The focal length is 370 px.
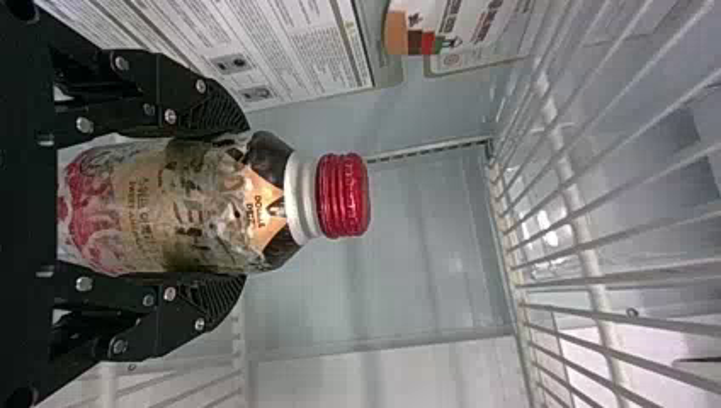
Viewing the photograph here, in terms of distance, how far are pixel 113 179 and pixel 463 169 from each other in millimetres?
328

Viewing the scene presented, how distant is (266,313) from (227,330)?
0.153 ft

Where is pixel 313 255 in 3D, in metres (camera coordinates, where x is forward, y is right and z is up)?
(0.407, -0.058, -0.059)

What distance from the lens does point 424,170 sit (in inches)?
16.00

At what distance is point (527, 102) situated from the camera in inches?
9.56

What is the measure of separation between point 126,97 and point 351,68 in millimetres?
148

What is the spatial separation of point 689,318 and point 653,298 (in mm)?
28

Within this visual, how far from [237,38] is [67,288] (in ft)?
0.52

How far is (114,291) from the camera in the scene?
0.10 metres

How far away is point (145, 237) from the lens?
143mm

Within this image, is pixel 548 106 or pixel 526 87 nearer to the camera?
pixel 548 106

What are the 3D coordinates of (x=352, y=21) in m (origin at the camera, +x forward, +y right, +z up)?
(0.198, -0.007, 0.098)

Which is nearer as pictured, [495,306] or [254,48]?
[254,48]

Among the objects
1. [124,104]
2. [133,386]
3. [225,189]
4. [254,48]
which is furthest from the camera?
[133,386]

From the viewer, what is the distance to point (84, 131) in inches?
3.95

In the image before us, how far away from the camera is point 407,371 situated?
0.35 meters

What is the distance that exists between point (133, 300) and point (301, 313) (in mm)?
302

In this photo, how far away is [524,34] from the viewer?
217 millimetres

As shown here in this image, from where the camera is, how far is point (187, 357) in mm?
312

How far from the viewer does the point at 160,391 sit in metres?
0.27

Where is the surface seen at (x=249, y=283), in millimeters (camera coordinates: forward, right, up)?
(410, -130, -90)

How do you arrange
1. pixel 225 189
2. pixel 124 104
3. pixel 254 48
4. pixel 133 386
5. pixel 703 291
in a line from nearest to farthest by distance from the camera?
pixel 124 104, pixel 225 189, pixel 254 48, pixel 133 386, pixel 703 291

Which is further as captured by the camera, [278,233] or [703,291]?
[703,291]
